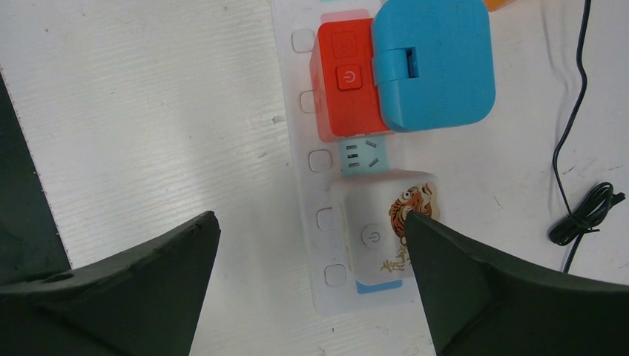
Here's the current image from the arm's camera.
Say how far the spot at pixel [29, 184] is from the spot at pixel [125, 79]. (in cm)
Somewhere around 10.8 centimeters.
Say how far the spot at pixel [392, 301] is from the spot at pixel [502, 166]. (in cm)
Somewhere around 14.4 centimeters.
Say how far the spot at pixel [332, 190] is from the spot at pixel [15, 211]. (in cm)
Somewhere around 24.1 centimeters.
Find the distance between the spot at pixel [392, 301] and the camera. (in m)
Depth: 0.238 meters.
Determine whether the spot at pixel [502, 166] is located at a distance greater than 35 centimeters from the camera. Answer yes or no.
No
